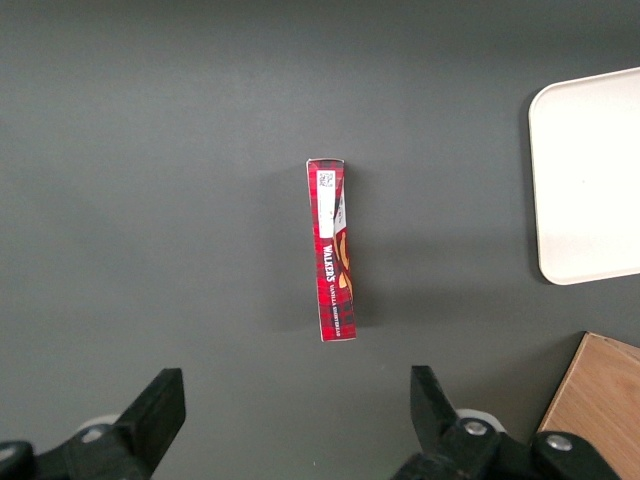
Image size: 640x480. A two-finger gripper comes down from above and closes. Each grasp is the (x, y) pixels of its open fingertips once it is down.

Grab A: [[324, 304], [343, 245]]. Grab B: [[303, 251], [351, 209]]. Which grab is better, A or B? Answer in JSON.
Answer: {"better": "B", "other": "too_narrow"}

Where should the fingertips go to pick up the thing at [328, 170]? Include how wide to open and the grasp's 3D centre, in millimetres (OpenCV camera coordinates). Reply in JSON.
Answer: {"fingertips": [[307, 255], [353, 252]], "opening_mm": 53, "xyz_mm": [9, 10, 457]}

